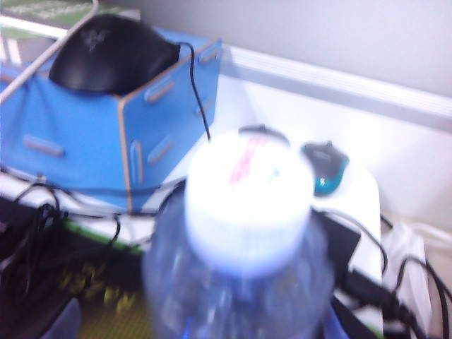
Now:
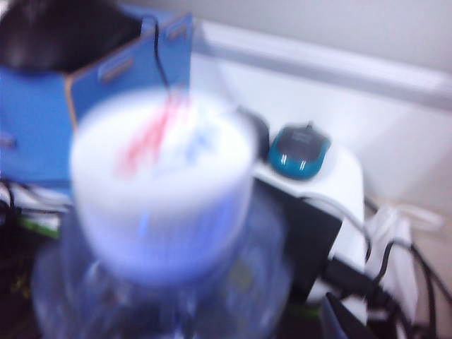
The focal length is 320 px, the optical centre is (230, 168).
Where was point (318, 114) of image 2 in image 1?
[336, 133]
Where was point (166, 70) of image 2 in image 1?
[197, 90]
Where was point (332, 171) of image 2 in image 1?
[350, 188]
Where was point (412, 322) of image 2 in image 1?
[426, 335]
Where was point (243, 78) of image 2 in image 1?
[266, 98]
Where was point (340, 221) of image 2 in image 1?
[358, 236]
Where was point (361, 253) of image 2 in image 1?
[378, 267]
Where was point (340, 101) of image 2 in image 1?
[358, 122]
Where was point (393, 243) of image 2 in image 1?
[408, 259]
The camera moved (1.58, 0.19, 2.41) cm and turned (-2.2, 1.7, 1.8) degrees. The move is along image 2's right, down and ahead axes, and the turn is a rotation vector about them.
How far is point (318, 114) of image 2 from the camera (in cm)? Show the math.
Match in image 1: (336, 133)
Lens distortion: small
With the camera's turn undone = (336, 133) rotated by (2.2, -1.7, -1.8) degrees = (325, 118)
Parallax in x = 325 - 318 = 7 px, too small to triangulate
Depth ≈ 38.2 cm
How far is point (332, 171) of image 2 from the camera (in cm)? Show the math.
Match in image 1: (350, 188)
Lens distortion: small
With the camera's turn undone = (350, 188) rotated by (2.2, -1.7, -1.8) degrees = (339, 172)
Parallax in x = 339 - 332 = 7 px, too small to triangulate
Depth ≈ 35.0 cm
